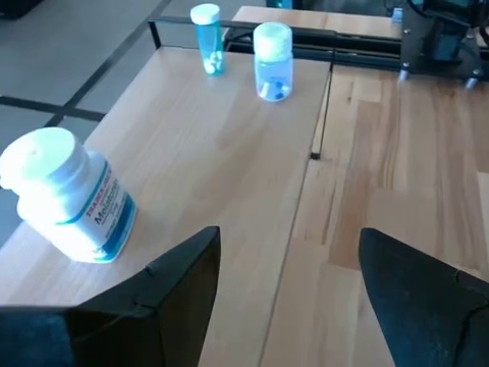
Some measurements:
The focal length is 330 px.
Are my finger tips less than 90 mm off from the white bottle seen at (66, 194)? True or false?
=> false
